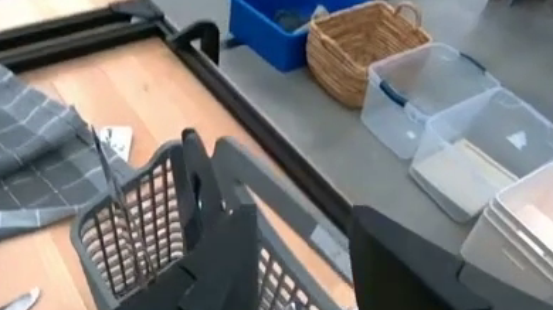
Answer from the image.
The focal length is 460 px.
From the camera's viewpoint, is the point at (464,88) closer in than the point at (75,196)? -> Nope
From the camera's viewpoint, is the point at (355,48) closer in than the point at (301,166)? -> Nope
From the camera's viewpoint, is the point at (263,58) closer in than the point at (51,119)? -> Nope
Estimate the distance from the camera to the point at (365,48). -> About 213 centimetres
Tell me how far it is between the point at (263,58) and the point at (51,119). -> About 169 centimetres
